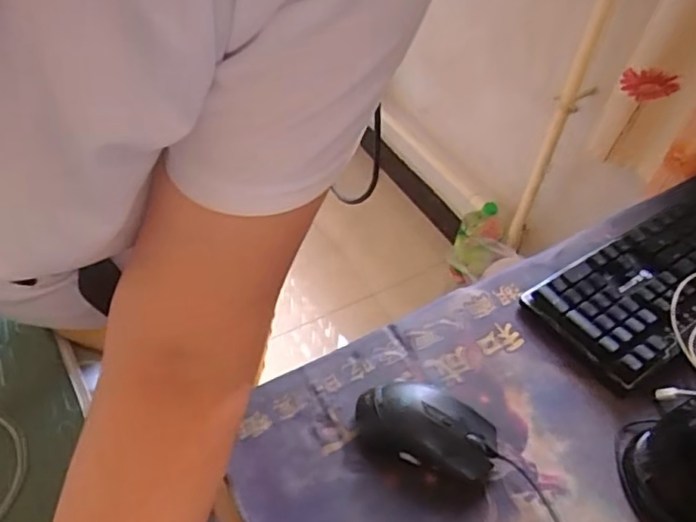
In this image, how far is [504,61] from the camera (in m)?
1.188

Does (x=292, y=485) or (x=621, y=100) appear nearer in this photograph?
(x=292, y=485)

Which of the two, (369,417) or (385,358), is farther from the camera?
(385,358)

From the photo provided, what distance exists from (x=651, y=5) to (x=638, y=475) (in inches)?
26.20

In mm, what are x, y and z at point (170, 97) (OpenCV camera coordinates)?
(-65, -60, 222)

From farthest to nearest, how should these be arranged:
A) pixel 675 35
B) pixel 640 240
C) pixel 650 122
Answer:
1. pixel 650 122
2. pixel 675 35
3. pixel 640 240

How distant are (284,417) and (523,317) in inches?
9.95

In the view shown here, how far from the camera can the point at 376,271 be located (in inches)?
60.81

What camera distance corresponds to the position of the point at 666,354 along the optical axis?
55.0 cm

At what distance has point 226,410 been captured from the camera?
327 mm

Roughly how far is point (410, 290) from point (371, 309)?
10.6 cm

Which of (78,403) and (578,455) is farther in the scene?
(78,403)

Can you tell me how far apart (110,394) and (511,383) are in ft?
1.188

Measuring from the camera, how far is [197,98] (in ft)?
0.743

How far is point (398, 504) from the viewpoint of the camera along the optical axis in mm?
471

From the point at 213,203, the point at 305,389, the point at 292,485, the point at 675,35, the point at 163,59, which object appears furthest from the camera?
the point at 675,35

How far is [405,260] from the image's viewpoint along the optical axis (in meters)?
1.548

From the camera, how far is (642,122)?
36.06 inches

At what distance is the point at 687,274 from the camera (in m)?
0.609

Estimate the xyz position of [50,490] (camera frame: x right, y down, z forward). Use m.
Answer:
(-0.313, 0.242, 0.638)

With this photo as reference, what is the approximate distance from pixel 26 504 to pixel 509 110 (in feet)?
3.352

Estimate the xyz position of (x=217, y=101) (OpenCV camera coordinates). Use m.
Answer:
(-0.049, -0.060, 0.229)

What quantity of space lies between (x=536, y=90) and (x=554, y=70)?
0.205 feet
